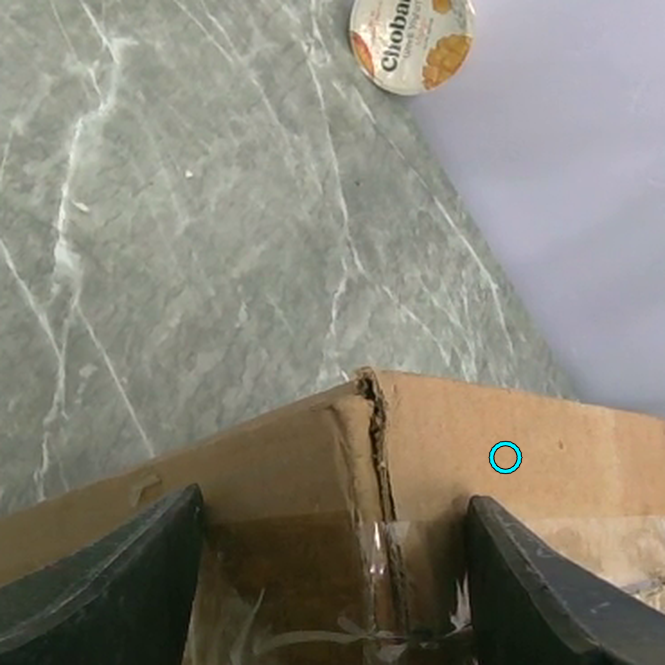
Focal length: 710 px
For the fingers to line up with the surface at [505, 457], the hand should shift 39 millimeters right.
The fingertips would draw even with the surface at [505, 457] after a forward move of 14 millimeters.
